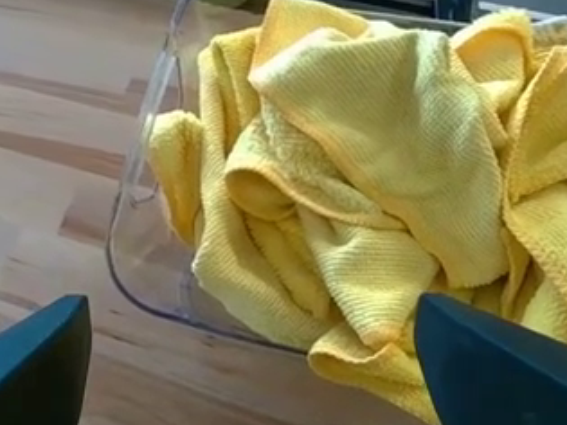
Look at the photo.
Relative to the camera, the yellow towels at (465, 180) sits at a depth of 0.225 m.
In this image, the depth of pixel (324, 148) is roughly 0.235 m.
The yellow towels at (465, 180) and pixel (324, 148) are 0.053 m apart.
Looking at pixel (189, 362) and pixel (101, 89), the camera sits closer to pixel (189, 362).
